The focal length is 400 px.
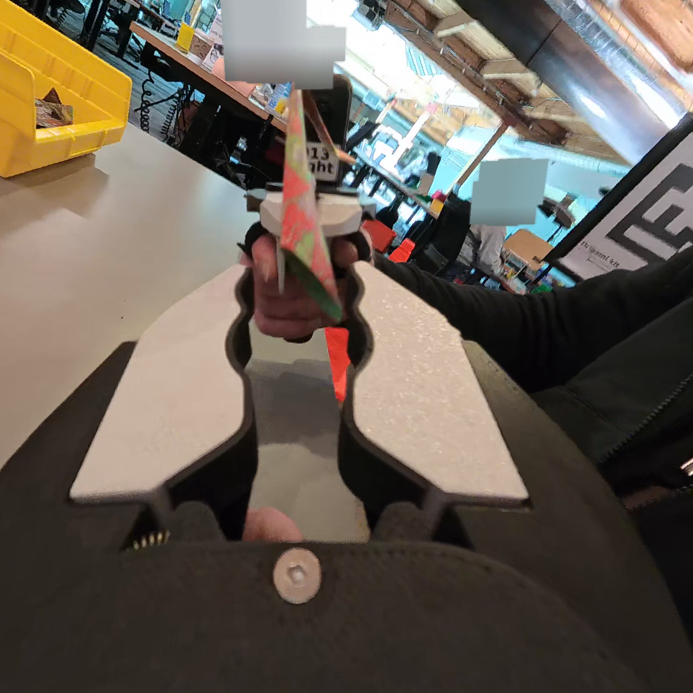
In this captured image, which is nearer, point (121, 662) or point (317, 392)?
point (121, 662)

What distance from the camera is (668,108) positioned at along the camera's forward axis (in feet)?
12.414

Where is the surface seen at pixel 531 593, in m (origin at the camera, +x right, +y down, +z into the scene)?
(0.021, 0.029, 0.055)

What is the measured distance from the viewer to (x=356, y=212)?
22.2cm

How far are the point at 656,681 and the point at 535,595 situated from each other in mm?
14

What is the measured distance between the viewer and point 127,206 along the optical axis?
0.411m

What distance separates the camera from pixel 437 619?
0.167 feet

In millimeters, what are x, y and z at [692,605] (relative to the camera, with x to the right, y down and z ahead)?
(165, 123, 235)

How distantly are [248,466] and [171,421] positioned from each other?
0.055ft

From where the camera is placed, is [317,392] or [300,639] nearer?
[300,639]

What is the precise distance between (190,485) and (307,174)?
112 millimetres

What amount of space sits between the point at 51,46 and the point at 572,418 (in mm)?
669

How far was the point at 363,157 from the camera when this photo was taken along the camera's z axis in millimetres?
4748

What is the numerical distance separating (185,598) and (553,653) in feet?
0.135

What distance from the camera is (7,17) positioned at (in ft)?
1.215

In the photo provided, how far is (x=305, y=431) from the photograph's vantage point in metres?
0.325

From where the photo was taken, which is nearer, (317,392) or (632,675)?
(632,675)

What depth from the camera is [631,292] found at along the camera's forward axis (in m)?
0.420

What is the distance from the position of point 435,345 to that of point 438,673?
0.060 meters

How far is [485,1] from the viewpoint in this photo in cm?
338.1

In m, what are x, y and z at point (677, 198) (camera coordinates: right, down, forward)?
(0.532, -0.249, 0.695)
